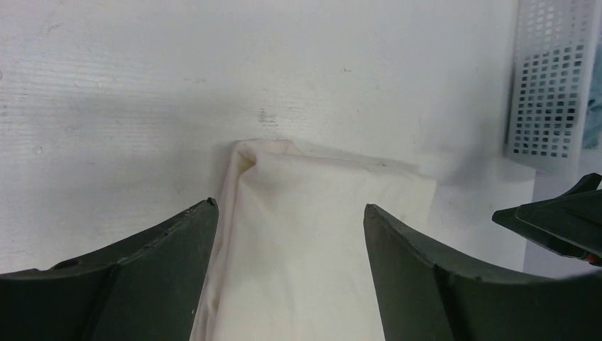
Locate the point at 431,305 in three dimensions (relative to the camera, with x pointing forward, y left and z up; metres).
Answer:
(0.072, -0.031, -0.031)

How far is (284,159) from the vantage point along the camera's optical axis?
26.8cm

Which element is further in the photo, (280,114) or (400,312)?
(280,114)

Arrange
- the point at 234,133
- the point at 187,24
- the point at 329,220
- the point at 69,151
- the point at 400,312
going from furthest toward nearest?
the point at 329,220, the point at 234,133, the point at 187,24, the point at 69,151, the point at 400,312

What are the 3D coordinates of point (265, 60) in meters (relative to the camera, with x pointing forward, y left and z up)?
(0.254, 0.028, 0.095)

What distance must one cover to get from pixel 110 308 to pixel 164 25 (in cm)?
19.9

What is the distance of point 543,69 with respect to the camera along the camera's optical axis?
458 mm

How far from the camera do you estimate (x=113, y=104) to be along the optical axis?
19.8cm

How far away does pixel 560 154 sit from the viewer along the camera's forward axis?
0.44 meters

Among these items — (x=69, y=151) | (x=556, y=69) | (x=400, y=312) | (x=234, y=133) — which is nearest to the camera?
(x=400, y=312)

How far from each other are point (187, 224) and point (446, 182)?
40.9 centimetres

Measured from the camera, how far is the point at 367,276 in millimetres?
363

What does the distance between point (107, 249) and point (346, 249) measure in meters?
0.28

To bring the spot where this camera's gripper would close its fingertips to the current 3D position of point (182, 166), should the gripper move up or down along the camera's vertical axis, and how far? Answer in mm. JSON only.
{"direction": "up", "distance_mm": 23}

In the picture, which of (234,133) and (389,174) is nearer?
(234,133)

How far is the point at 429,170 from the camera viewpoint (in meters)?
0.41

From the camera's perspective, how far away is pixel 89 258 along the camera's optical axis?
8.0cm

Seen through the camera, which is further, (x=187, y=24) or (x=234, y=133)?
(x=234, y=133)

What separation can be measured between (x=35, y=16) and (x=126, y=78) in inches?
2.06

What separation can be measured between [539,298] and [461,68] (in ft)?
1.48

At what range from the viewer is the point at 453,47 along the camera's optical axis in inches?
15.86

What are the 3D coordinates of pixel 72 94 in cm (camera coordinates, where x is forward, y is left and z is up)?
(18.5, 13.8, 4.9)

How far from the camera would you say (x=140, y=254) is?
0.08 metres

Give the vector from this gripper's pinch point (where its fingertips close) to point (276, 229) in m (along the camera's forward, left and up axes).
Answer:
(0.132, 0.016, -0.034)

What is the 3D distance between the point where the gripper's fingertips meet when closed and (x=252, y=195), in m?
0.12

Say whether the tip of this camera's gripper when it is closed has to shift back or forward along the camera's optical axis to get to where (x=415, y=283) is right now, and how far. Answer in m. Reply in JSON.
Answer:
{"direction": "back", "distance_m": 0.068}

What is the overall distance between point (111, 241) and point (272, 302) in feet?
0.50
